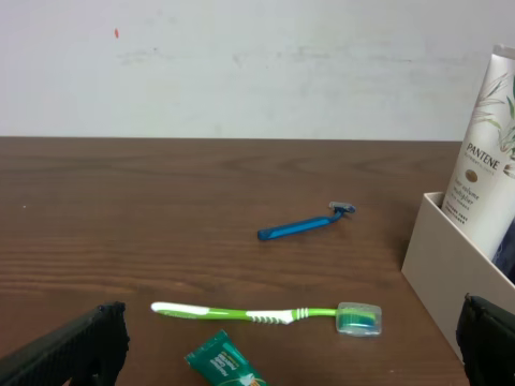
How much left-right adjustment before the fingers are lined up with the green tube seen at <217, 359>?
Left by 4.9 centimeters

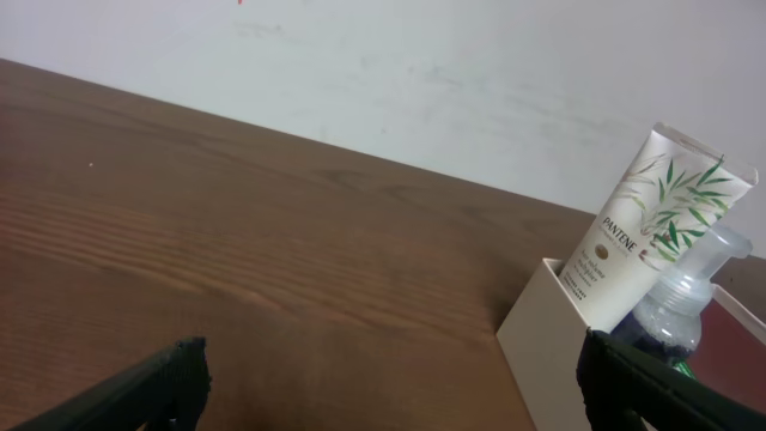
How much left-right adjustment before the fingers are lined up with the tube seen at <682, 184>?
Right by 17.1 centimeters

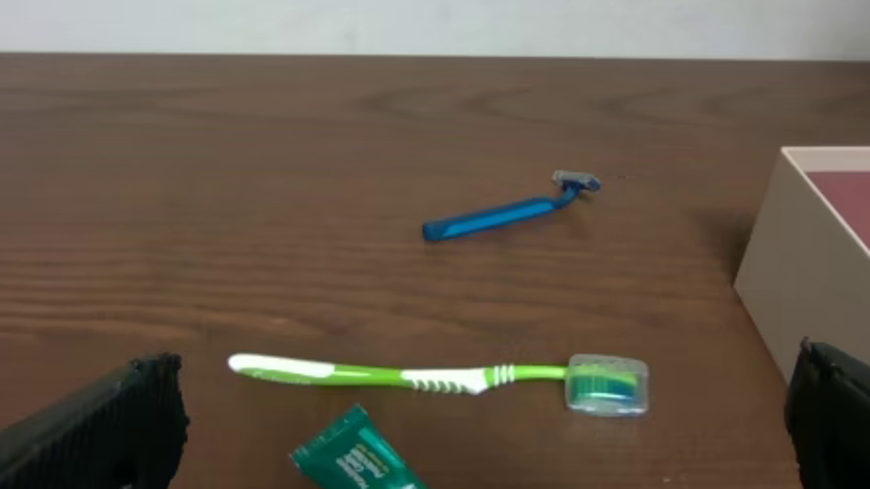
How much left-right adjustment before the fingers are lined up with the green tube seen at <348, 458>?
Left by 4.9 centimeters

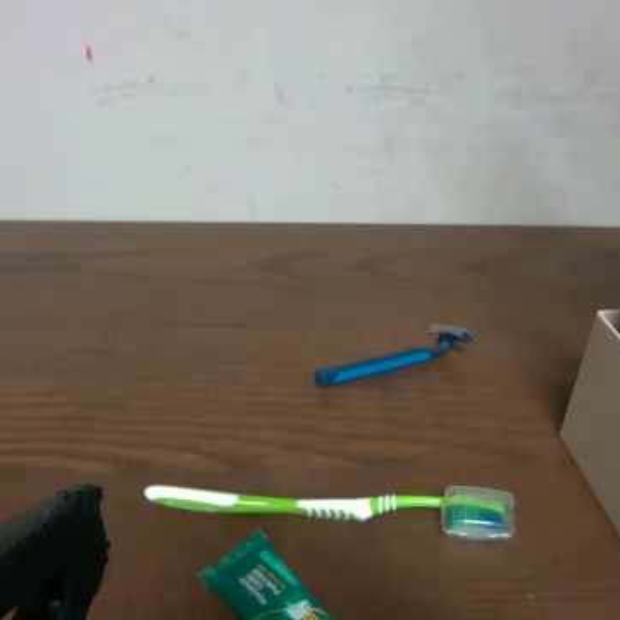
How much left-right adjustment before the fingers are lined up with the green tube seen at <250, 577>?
Left by 4.9 centimeters

